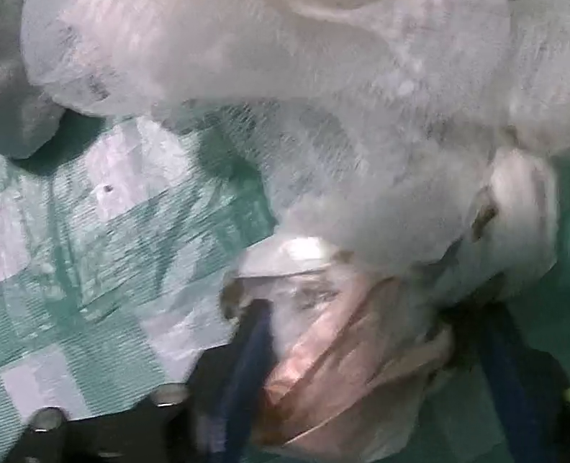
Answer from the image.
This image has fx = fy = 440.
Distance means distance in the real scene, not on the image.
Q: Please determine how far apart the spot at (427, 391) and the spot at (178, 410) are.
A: approx. 71 millimetres
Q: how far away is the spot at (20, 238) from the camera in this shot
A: approx. 137 millimetres
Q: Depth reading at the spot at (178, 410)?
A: approx. 80 millimetres
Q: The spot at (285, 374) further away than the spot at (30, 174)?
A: no
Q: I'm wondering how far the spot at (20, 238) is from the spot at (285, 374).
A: approx. 104 millimetres
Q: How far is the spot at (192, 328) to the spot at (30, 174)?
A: approx. 79 millimetres
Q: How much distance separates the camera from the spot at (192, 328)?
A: approx. 129 millimetres
